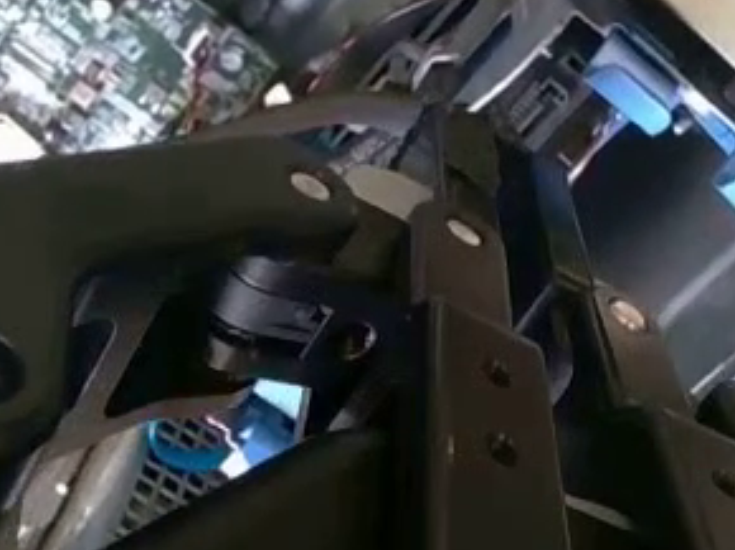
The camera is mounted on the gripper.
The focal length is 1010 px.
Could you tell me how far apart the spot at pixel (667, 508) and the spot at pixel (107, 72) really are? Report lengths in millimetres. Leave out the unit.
266
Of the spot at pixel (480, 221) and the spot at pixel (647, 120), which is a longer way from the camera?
spot at pixel (647, 120)
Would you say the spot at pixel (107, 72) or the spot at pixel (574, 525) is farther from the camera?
spot at pixel (107, 72)
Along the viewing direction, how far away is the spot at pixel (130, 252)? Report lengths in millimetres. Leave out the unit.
91
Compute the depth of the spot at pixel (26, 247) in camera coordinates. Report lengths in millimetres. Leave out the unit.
83
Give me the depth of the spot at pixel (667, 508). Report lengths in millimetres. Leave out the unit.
87
